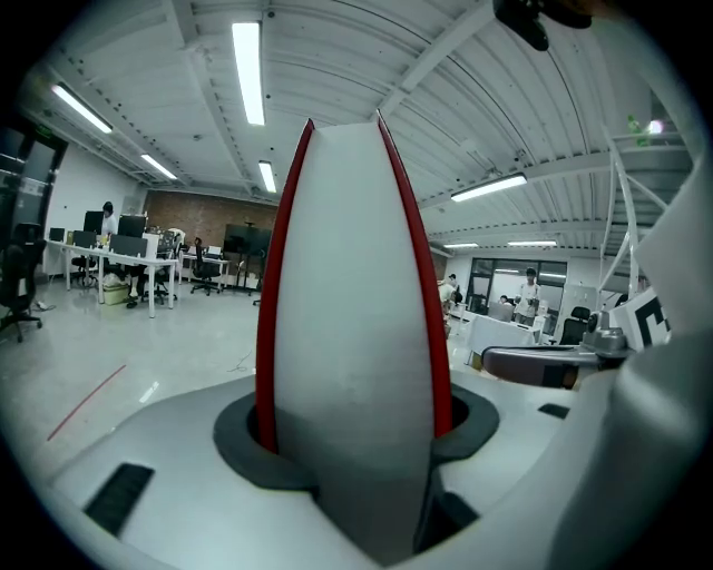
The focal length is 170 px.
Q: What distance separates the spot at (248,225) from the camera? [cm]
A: ~387.4 cm
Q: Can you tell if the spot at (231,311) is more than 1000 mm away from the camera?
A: yes
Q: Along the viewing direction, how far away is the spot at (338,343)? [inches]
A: ~2.7 in
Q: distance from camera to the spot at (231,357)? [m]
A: ~1.357 m
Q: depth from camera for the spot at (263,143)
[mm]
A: ~2100 mm
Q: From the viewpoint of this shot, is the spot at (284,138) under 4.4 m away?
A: yes
